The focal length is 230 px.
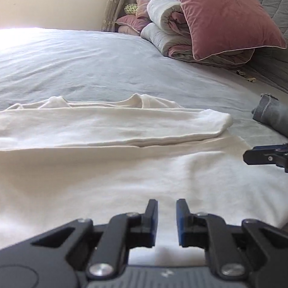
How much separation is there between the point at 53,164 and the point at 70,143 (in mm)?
31

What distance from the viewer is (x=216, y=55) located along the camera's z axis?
0.969m

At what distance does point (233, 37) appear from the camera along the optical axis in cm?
75.8

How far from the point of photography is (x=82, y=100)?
37.7 centimetres

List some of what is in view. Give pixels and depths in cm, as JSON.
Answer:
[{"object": "white shirt", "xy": [121, 168], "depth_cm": 24.6}, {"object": "grey bed", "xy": [79, 68], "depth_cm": 53.7}]

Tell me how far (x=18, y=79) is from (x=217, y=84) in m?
0.574

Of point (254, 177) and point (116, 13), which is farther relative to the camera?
point (116, 13)

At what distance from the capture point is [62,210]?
17.9cm

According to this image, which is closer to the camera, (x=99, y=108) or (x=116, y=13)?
(x=99, y=108)

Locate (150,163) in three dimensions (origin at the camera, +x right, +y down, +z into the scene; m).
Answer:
(0.007, 0.023, 0.263)

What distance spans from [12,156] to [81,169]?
75 millimetres

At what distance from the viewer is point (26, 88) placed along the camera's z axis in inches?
15.19

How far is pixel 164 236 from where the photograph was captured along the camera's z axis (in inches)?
6.76

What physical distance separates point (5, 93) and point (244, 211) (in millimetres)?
424

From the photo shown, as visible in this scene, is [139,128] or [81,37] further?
[81,37]

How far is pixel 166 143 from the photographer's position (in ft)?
0.974

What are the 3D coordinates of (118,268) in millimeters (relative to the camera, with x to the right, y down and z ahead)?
(-9, 38, 61)

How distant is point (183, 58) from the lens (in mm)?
938
